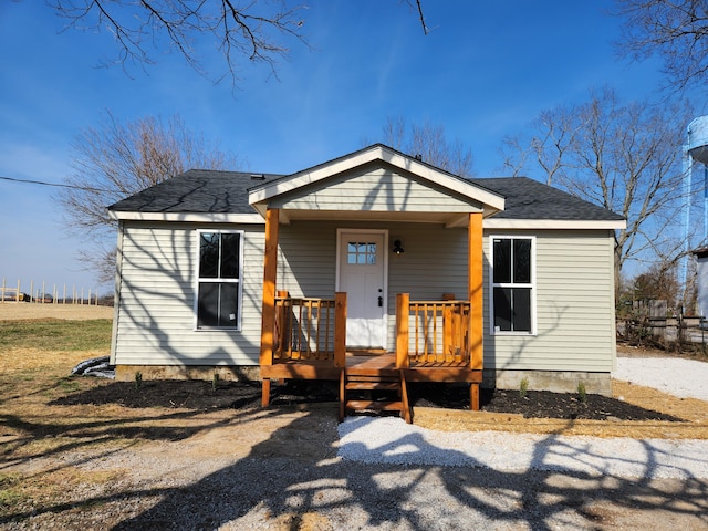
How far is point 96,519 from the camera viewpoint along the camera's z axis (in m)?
2.84

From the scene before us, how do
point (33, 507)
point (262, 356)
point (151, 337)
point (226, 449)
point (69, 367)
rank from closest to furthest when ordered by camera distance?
1. point (33, 507)
2. point (226, 449)
3. point (262, 356)
4. point (151, 337)
5. point (69, 367)

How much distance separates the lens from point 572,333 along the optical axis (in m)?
7.31

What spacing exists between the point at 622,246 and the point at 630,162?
166 inches

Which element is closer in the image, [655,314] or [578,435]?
[578,435]

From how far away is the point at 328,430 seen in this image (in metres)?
4.93

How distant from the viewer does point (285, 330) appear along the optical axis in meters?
6.64

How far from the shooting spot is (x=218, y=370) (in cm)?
730

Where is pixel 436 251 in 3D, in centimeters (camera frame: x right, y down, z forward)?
(140, -23, 758)

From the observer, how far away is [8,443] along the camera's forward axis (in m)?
4.23

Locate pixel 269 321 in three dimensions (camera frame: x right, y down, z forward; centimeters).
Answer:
(-109, 72, 575)

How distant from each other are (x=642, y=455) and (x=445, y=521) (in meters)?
2.62

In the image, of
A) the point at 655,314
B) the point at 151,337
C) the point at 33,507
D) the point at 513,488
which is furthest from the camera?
the point at 655,314

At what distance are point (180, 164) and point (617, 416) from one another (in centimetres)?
2126

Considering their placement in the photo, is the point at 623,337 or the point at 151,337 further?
the point at 623,337

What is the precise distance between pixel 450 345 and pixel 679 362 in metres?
9.29

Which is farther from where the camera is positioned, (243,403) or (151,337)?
(151,337)

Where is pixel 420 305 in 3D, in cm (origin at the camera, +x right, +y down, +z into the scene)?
(108, 65, 722)

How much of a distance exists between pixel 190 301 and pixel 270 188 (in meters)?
2.72

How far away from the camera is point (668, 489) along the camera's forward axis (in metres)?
3.62

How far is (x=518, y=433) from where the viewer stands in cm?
501

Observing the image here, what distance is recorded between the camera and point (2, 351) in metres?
10.7

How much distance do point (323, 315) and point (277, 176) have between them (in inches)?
155
